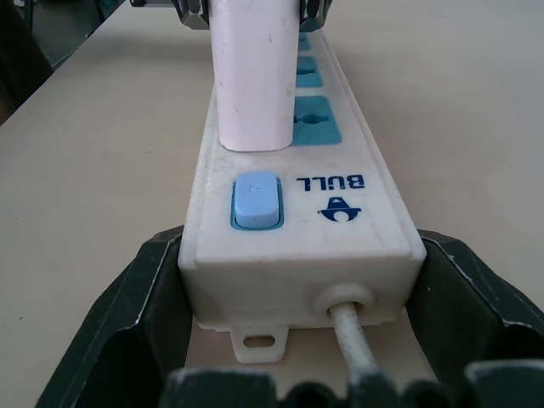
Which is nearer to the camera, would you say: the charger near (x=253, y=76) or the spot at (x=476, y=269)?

The spot at (x=476, y=269)

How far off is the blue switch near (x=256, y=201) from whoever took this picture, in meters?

0.079 meters

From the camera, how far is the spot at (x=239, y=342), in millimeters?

88 millimeters

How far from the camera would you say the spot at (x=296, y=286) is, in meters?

0.077 meters

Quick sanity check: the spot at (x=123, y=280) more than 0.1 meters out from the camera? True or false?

False

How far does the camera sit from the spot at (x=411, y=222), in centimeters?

7.9 centimeters

